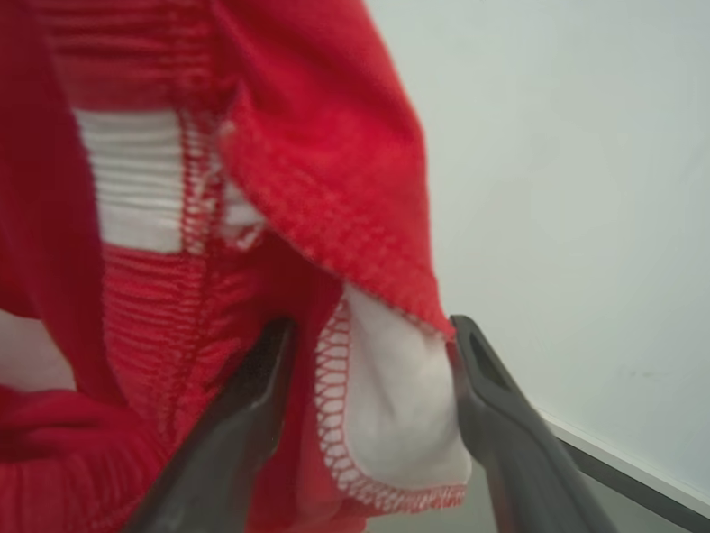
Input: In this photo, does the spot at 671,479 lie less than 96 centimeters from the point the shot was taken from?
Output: Yes.
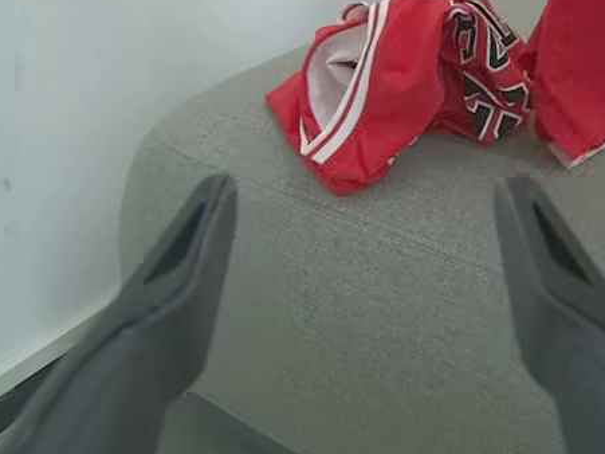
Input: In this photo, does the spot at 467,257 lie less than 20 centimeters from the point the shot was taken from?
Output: No.
